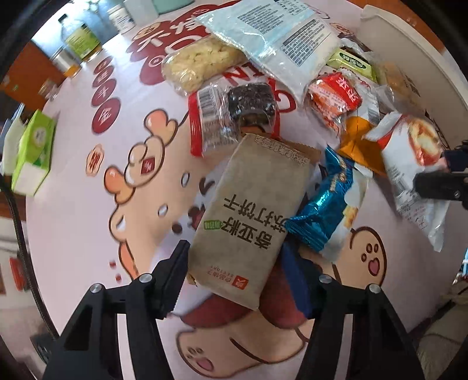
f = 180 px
the beige packet at pixel <260, 190> span across ... 5.2 centimeters
